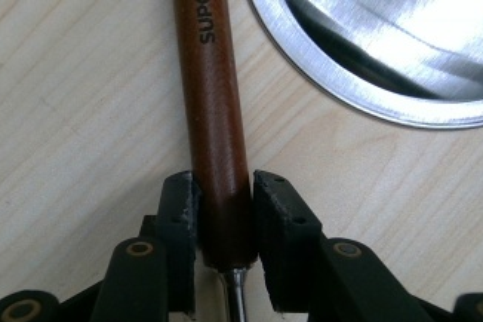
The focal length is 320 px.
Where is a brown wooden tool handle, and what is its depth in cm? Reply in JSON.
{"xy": [217, 126], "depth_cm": 8.9}
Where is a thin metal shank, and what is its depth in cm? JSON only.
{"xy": [240, 312], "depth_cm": 8.7}
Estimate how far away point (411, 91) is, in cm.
11.4
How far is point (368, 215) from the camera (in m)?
0.114
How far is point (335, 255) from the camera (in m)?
0.066
